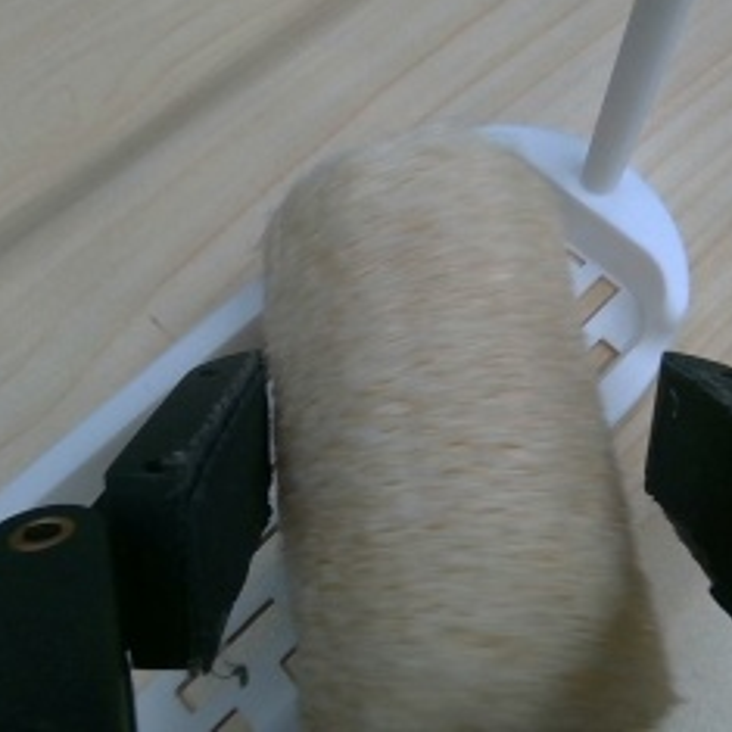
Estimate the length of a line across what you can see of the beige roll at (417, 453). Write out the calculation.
Actual size ≈ 3.9 cm
Opposite edges: (279, 478), (601, 421)
Apparent size = √((601 - 279)² + (478 - 421)²) = 327 px
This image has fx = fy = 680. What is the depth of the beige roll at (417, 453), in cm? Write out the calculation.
Distance from the camera = focal length × actual size / apparent size = 680 × 3.9 / 327 = 8.1 cm
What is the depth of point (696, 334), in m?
0.137
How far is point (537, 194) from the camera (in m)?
0.100
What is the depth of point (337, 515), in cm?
8.5
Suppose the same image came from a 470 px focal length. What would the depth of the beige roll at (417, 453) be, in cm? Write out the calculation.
Distance from the camera = focal length × actual size / apparent size = 470 × 3.9 / 327 = 5.6 cm
